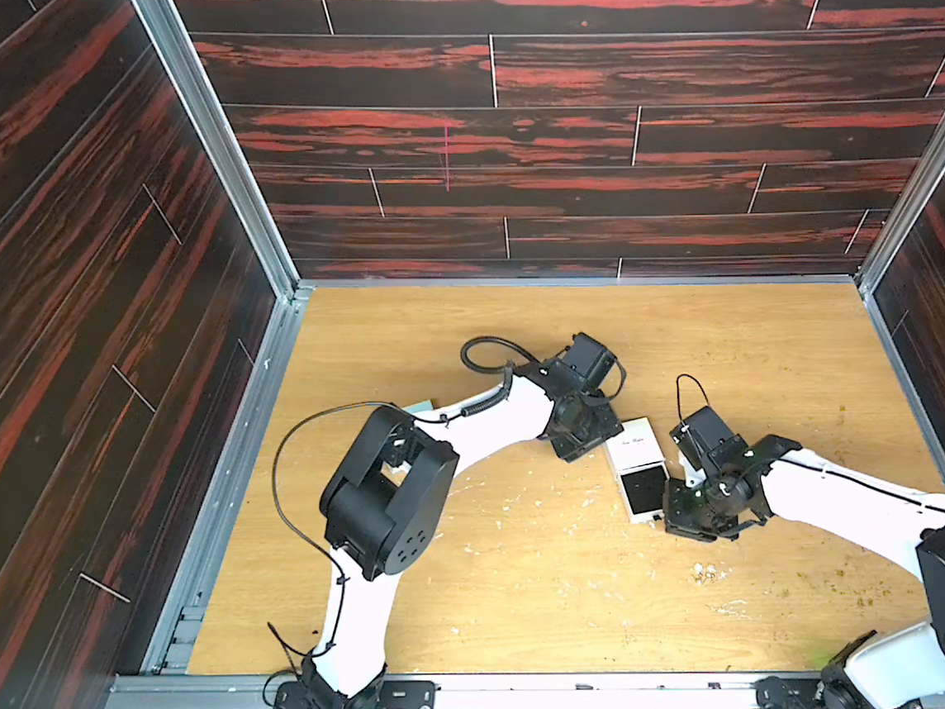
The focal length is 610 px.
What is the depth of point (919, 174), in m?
1.035
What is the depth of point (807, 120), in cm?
96.8
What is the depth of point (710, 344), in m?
1.135
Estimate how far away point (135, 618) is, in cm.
81.9
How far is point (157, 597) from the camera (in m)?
0.865
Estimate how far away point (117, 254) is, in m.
0.781
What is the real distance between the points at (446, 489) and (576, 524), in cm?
42.7
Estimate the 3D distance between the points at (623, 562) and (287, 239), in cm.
85.8
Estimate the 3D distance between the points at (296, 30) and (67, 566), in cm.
74.9
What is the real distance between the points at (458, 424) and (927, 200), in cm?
95.8
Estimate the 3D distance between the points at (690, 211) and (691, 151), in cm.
12.3
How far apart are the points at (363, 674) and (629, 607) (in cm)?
36.8
